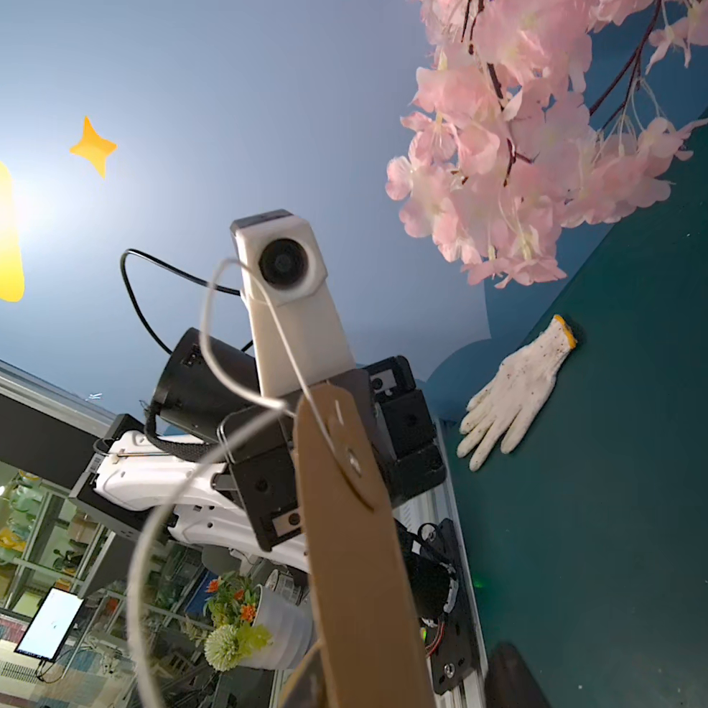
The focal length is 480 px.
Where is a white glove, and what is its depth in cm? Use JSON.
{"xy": [510, 402], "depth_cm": 68.0}
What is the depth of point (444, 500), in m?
0.729
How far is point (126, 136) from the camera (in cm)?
62.7
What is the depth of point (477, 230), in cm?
27.4
